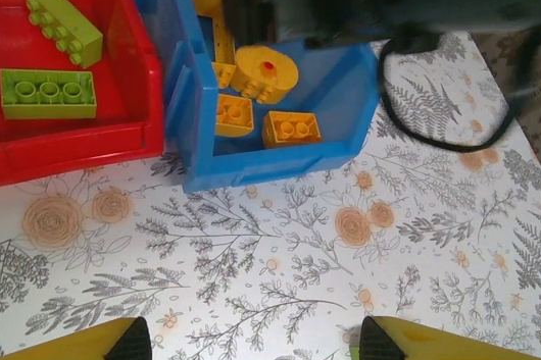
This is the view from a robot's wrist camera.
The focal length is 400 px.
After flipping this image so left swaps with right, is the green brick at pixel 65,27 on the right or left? Right.
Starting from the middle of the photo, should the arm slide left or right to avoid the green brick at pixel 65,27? Right.
